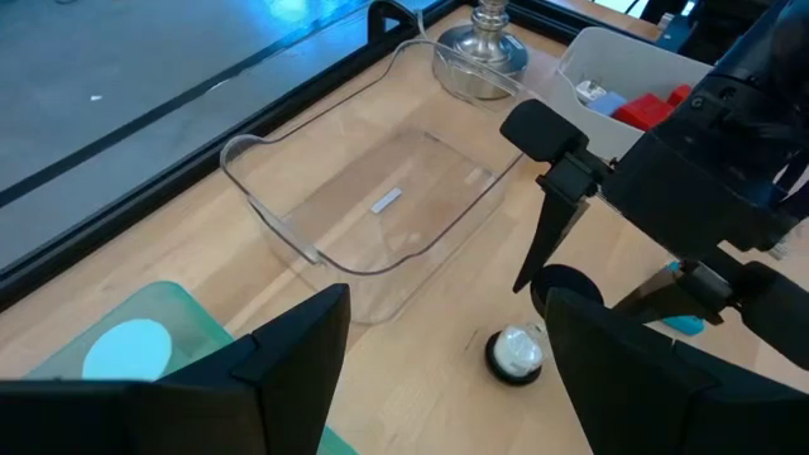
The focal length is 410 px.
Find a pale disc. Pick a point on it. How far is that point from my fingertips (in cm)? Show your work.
Where the fingertips would meet: at (446, 303), depth ≈ 11.0 cm
Pale disc: at (127, 351), depth ≈ 22.2 cm
Forward = object depth − fingertip depth = 22.2 − 11.0 = 11.2 cm
Right of the fingertips ≈ -16.4 cm
Down from the fingertips ≈ 4.7 cm
Total distance = √(forward² + right² + down²) = √(11.2² + (-16.4)² + 4.7²) = 20.4 cm
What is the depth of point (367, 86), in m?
0.539
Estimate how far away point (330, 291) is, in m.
0.101
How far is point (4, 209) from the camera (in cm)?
138.2
